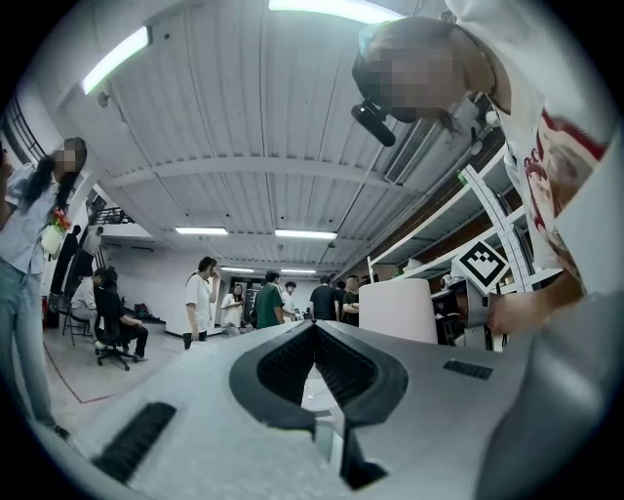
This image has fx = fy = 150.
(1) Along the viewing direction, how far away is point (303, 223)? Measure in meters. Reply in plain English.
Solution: I'd say 3.34 metres.
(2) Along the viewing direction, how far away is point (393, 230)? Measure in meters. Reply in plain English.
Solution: I'd say 2.92 metres.
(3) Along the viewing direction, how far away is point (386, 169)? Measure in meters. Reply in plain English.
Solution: I'd say 1.94 metres.
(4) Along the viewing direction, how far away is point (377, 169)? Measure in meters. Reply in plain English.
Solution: I'd say 2.00 metres.
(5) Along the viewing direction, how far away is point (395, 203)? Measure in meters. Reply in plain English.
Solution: I'd say 2.69 metres.
